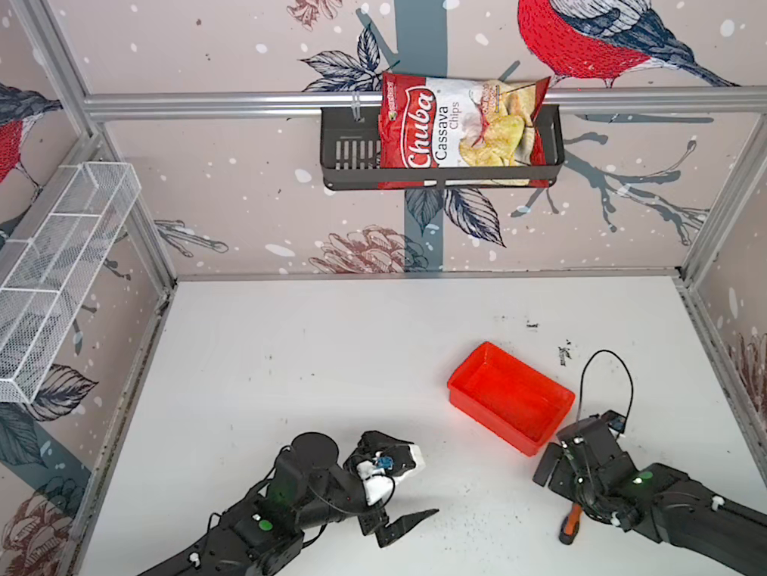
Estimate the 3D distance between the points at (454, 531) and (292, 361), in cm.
45.2
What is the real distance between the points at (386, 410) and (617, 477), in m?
0.444
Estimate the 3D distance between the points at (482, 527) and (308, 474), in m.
0.387
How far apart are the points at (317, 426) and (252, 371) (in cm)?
18.7
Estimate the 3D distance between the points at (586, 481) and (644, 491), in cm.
12.2
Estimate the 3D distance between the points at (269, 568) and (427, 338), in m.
0.607
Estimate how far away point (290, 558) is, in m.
0.631
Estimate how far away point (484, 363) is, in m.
1.069
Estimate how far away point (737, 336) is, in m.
1.111
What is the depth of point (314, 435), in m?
0.656
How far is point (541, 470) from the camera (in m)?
0.825
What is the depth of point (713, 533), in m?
0.546
